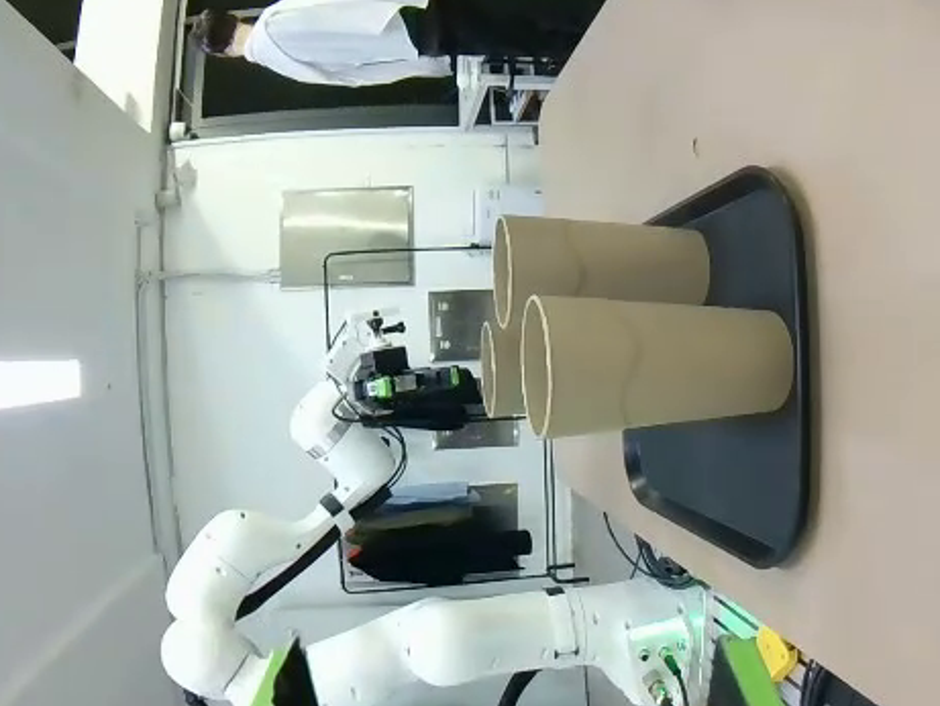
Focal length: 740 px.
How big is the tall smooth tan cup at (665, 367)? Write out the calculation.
Real size: about 17.2 cm
Opposite edges: (523, 367), (792, 367)
Size in the image = 792 - 523 = 269 px
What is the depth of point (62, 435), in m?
2.841
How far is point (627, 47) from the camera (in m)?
0.675
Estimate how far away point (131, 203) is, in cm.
362.5
